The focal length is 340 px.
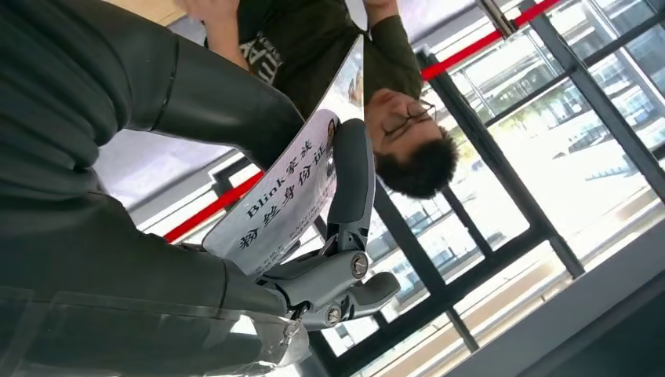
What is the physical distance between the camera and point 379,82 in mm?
891

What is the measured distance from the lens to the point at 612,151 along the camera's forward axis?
266.2 centimetres

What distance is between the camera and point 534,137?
8.885ft

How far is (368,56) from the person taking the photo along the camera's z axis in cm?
91.3

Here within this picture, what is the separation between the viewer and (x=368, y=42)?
0.926 meters
